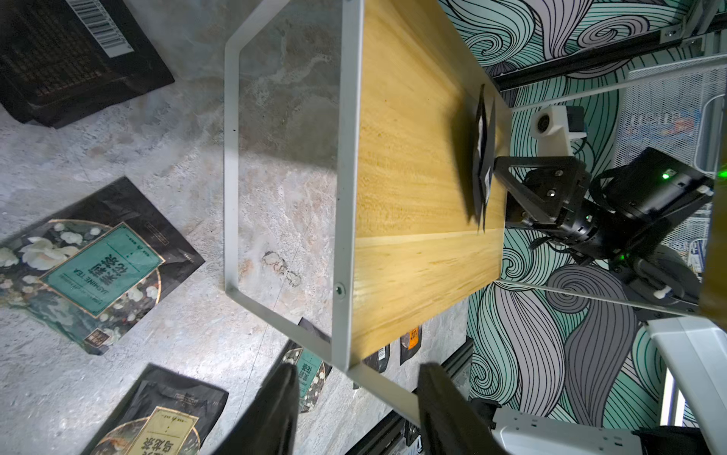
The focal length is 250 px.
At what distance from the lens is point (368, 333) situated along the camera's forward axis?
13.1 cm

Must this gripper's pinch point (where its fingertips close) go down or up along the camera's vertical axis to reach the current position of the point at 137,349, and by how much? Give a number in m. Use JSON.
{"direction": "down", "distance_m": 0.032}

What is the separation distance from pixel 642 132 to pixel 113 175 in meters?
0.840

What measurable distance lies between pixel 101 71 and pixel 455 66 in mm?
237

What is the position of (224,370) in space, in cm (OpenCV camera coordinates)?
(-12.5, 12.1, 23.8)

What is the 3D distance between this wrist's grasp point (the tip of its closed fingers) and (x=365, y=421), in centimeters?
39.2

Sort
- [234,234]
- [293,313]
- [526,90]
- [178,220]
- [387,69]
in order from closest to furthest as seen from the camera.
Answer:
[387,69], [178,220], [234,234], [293,313], [526,90]

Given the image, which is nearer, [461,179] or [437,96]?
[437,96]

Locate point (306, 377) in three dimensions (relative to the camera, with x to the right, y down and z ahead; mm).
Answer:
(-62, 161, 302)

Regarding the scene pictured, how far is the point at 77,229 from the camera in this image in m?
0.161

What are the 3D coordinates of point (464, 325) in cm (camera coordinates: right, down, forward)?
(30.9, 25.6, 74.4)

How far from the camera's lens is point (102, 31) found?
163mm

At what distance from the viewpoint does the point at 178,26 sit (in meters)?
0.194

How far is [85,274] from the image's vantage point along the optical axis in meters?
0.164

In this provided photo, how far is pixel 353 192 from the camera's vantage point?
0.382ft

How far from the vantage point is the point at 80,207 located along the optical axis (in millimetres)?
163

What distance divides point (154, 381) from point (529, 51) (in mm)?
907

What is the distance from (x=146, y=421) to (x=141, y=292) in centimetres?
9.5

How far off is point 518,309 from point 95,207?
886 millimetres

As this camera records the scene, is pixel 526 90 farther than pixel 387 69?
Yes

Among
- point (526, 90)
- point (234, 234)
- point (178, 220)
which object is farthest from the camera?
point (526, 90)

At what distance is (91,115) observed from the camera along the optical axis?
164 millimetres

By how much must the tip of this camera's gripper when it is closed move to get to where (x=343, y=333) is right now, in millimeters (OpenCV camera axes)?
(-7, -5, 26)

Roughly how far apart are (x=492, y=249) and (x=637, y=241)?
17.5 centimetres

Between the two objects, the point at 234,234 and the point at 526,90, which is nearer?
the point at 234,234

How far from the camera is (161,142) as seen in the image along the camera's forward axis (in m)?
0.191

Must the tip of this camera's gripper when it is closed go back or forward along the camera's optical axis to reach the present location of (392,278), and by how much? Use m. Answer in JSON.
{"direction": "forward", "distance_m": 0.049}
